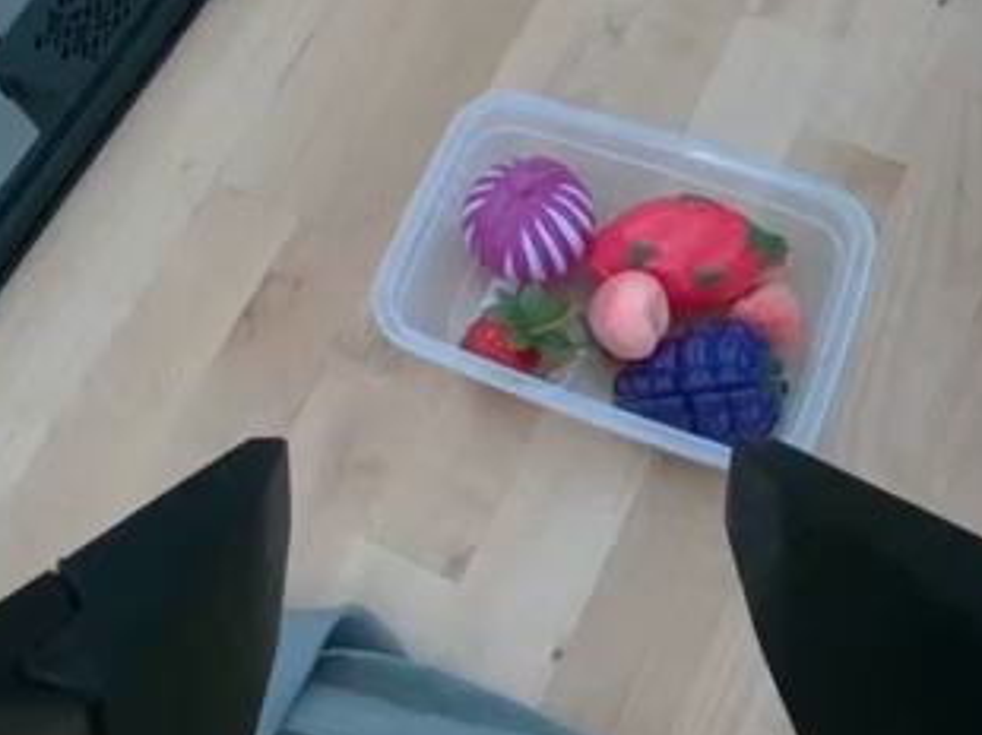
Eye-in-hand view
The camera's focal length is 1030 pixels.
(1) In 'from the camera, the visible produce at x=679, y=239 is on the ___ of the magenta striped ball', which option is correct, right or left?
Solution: right
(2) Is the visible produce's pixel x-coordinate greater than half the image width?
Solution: yes
